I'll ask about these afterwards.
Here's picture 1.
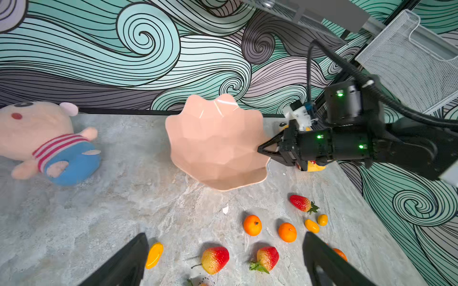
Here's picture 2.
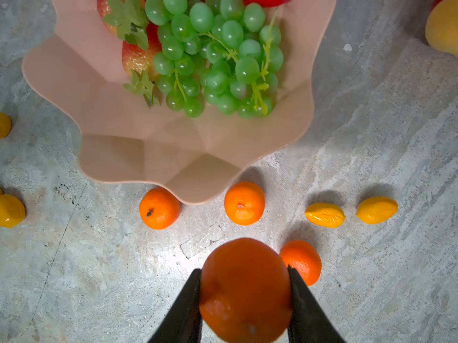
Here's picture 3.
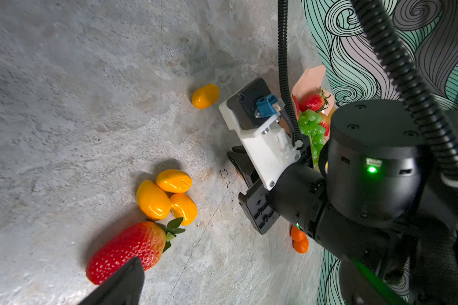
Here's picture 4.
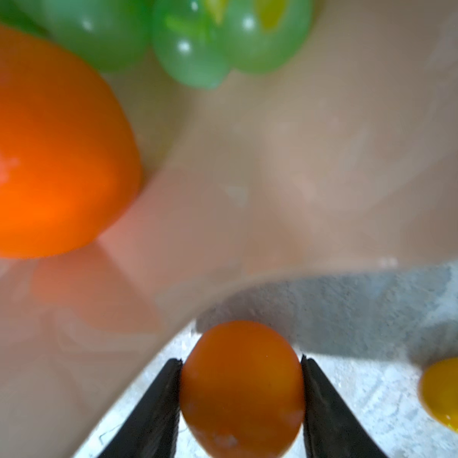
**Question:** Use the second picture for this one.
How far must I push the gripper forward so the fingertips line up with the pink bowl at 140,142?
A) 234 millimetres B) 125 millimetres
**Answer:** B)

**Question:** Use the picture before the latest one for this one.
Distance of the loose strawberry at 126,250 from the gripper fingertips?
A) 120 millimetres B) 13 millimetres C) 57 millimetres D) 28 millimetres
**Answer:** A)

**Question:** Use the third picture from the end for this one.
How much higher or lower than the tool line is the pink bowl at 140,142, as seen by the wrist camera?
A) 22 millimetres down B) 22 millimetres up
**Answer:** B)

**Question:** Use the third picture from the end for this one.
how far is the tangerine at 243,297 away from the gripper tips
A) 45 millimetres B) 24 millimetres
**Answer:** B)

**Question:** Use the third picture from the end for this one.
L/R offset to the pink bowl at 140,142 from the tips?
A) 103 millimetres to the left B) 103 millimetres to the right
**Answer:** A)

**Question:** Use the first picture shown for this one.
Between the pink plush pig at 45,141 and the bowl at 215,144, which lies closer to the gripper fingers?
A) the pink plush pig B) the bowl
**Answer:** B)

